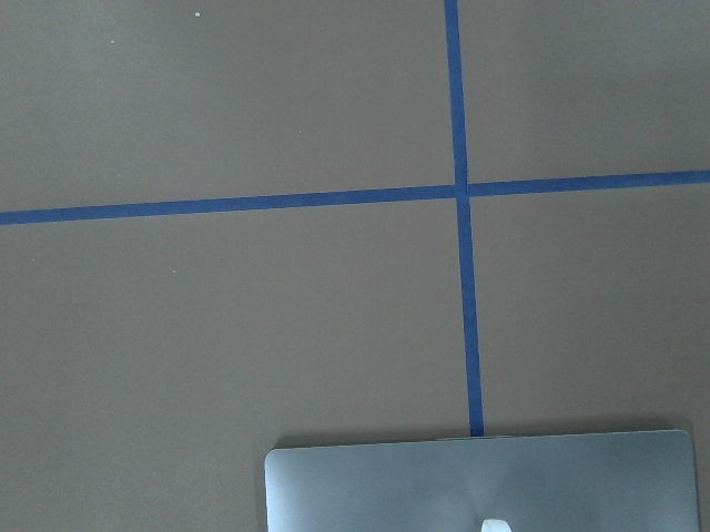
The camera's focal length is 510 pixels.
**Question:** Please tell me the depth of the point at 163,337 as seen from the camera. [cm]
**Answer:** 39.2

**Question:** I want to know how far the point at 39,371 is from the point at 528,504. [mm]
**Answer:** 379

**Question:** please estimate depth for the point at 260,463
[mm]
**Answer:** 385

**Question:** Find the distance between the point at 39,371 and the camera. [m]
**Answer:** 0.397

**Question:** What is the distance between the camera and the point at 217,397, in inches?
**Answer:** 15.3

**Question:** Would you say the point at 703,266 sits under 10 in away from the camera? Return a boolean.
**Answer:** False

